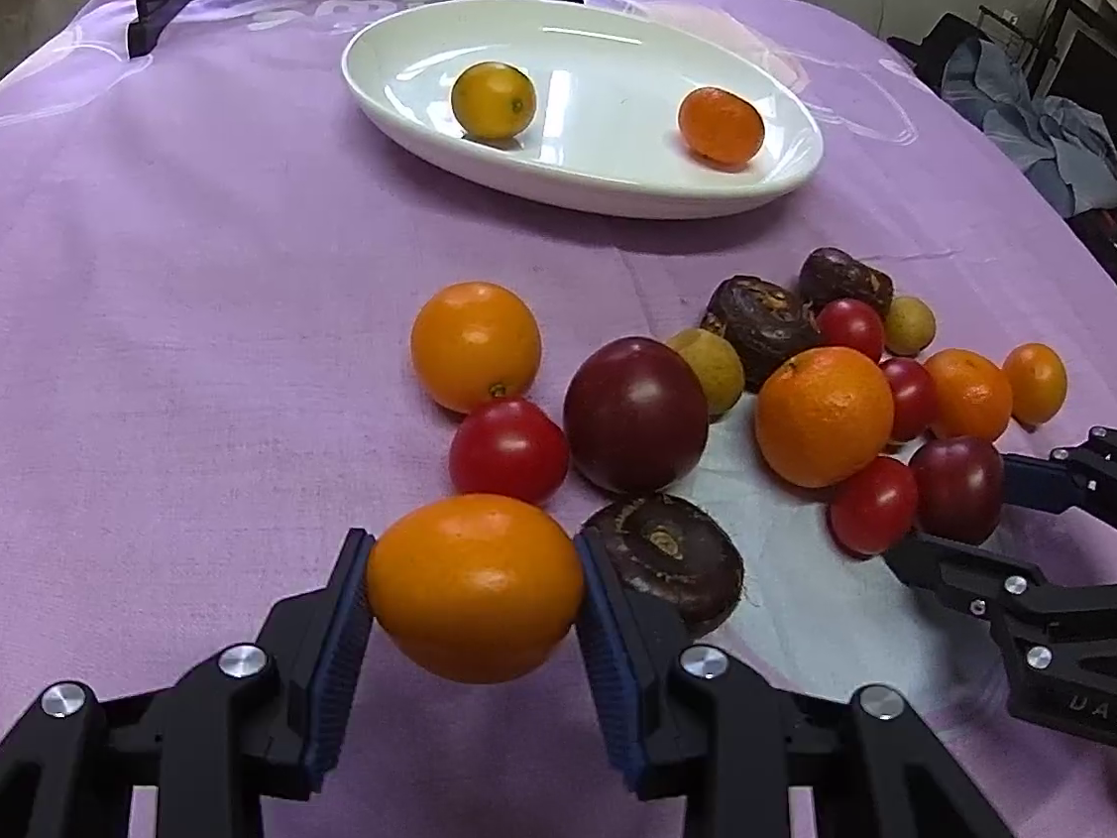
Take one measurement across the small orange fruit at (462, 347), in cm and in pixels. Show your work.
Real size ~ 3.5 cm
Edges: (414, 364), (535, 322)
Size in pixels = sqrt((535 - 414)**2 + (364 - 322)**2) = 128 px
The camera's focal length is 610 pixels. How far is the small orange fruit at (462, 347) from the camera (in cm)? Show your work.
Depth = focal length * real size / size in pixels = 610 * 3.5 / 128 = 16.7 cm
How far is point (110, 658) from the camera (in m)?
0.13
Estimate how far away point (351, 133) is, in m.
0.27
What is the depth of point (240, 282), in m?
0.21
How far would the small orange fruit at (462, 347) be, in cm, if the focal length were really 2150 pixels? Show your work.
Depth = focal length * real size / size in pixels = 2150 * 3.5 / 128 = 58.8 cm
